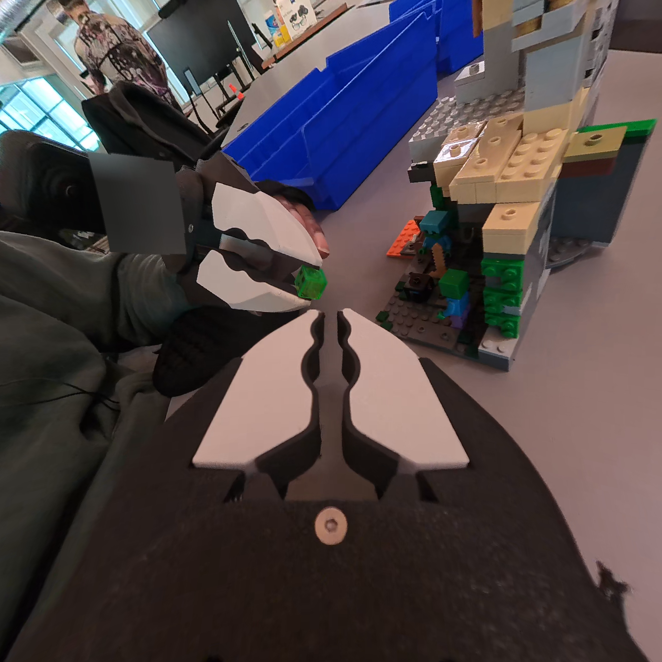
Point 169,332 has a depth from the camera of 0.336 meters.
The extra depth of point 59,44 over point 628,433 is 4.598 meters.
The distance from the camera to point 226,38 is 4.551 meters.
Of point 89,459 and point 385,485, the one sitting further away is point 89,459.
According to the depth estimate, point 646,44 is 0.278 meters from the camera.
